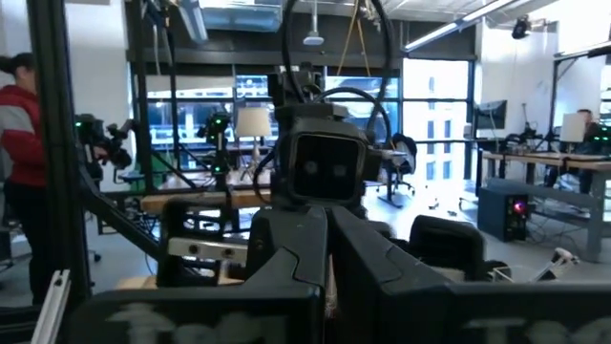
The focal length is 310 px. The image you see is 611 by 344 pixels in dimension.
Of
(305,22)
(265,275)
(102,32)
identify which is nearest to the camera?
(265,275)

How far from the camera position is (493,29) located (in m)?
4.858

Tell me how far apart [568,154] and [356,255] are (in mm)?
3550

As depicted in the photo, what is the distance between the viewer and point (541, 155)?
115.90 inches

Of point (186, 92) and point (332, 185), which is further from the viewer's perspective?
point (186, 92)

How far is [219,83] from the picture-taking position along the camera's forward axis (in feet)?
13.591

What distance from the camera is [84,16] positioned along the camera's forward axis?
3.384 meters

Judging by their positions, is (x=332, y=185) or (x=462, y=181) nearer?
(x=332, y=185)

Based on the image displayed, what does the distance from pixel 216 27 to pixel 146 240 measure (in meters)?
4.205

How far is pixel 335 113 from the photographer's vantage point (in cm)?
25.0

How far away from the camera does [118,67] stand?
137.88 inches

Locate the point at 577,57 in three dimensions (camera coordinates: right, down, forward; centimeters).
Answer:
(332.7, -135.3, 373.8)

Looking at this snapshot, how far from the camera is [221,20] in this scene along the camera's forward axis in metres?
3.993

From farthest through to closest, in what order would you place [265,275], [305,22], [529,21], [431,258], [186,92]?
[529,21] > [305,22] > [186,92] > [431,258] > [265,275]

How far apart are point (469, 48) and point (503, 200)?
3230 mm

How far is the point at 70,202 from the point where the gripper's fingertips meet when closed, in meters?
0.501

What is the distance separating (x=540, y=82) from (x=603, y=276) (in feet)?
11.634

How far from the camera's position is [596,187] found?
2.487m

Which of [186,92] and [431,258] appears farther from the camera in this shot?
[186,92]

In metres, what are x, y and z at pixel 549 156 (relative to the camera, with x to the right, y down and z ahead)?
(2.253, -0.119, 2.817)

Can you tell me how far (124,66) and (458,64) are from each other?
491.3 cm

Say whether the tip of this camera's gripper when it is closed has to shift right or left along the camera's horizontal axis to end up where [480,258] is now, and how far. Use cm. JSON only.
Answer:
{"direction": "right", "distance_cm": 8.9}

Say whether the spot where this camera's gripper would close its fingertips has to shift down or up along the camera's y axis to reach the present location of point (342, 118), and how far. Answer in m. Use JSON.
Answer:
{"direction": "up", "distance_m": 0.061}

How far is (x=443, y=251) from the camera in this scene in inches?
7.27

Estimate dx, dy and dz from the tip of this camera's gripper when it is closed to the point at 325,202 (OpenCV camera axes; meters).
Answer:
(0.003, 0.002, 0.087)

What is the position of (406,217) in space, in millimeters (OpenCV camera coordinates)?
(1187, 555, 3591)

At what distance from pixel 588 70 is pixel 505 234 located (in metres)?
2.498
